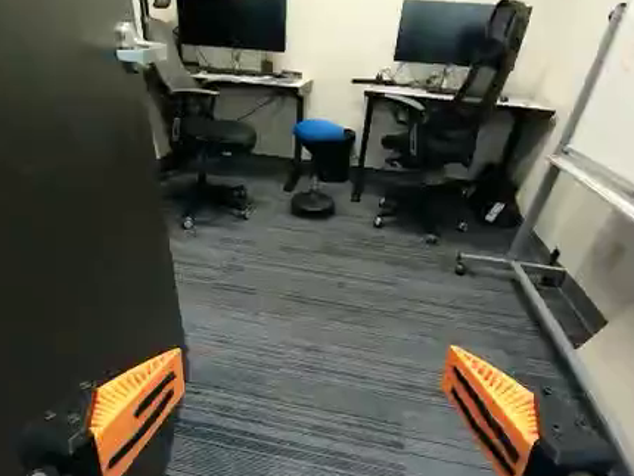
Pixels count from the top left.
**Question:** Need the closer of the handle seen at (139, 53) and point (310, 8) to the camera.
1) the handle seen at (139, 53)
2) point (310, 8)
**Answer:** 1) the handle seen at (139, 53)

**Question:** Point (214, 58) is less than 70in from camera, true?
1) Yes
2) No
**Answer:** 2) No

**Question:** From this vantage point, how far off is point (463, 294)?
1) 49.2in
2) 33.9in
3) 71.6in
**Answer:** 3) 71.6in

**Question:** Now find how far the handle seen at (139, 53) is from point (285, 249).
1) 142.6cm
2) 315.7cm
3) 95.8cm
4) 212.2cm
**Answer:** 1) 142.6cm

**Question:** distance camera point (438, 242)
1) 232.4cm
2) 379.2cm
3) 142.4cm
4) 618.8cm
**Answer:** 1) 232.4cm

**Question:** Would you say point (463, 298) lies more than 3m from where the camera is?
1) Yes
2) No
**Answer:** 2) No

